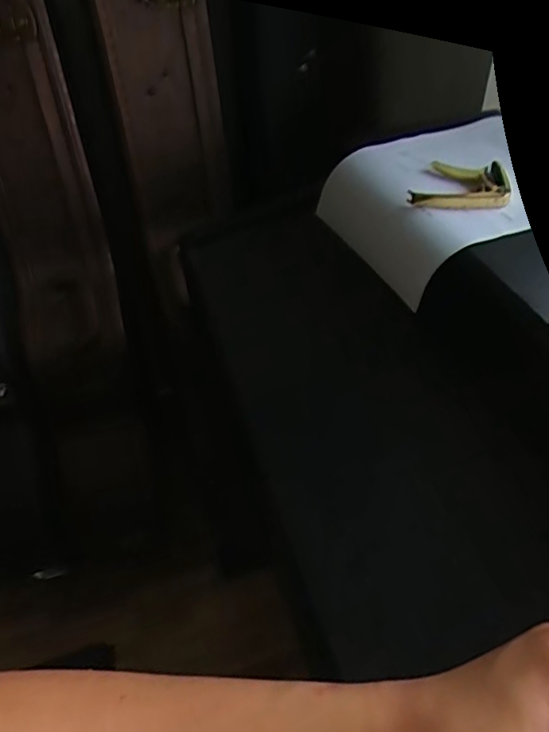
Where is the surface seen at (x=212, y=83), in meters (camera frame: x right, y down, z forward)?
(-0.101, -0.460, 0.912)

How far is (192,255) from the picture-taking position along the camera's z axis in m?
0.698

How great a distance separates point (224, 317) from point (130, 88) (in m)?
0.370

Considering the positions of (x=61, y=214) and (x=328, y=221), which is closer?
(x=328, y=221)

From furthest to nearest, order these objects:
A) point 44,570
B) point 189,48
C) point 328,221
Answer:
point 44,570, point 189,48, point 328,221

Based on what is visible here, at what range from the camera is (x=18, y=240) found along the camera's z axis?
4.125 feet

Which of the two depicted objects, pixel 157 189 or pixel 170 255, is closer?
pixel 170 255

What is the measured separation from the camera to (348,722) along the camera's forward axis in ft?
0.822

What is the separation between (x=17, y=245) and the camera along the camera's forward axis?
1.281m

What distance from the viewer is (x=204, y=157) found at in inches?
42.72

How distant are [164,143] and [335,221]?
49.0cm

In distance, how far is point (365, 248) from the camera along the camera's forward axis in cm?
72.0

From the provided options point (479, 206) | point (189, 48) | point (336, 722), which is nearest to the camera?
point (336, 722)

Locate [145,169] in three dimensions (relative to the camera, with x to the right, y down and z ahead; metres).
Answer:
(-0.248, -0.376, 1.077)

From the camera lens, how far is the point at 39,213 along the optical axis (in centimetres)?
118.2

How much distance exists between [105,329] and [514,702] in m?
0.837

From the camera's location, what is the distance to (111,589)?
1109 millimetres

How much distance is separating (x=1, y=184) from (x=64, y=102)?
0.753 feet

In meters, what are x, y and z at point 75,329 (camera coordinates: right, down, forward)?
(-0.334, -0.061, 0.942)

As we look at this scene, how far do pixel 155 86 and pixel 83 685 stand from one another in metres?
0.845

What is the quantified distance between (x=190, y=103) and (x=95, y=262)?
305mm

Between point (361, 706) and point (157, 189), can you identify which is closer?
point (361, 706)

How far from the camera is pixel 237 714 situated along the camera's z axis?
26.5 centimetres
